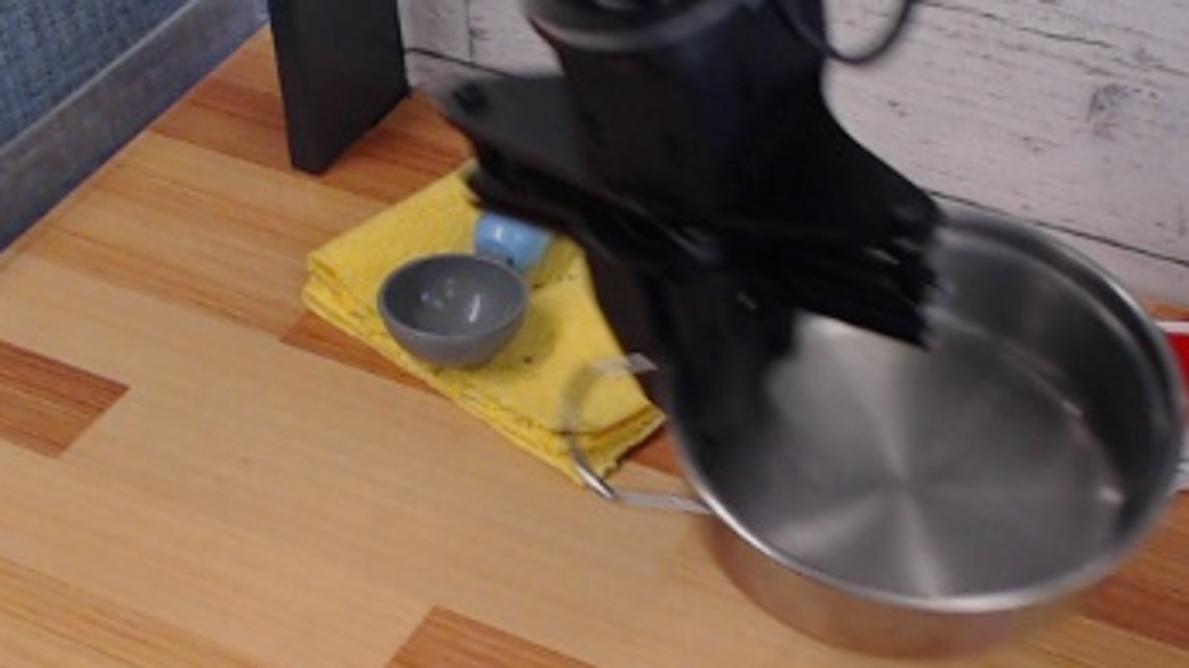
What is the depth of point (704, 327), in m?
0.393
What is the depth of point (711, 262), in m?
0.382
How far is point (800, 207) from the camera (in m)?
0.366
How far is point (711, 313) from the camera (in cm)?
38.8
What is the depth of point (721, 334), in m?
0.391
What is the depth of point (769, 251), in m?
0.380
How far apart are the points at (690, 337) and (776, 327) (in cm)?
3.3
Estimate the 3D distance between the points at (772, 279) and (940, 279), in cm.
3.1
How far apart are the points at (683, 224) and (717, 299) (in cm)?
2.0
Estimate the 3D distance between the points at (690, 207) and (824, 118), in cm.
3.1
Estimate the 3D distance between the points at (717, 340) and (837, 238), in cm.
4.1
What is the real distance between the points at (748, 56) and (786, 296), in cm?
4.8
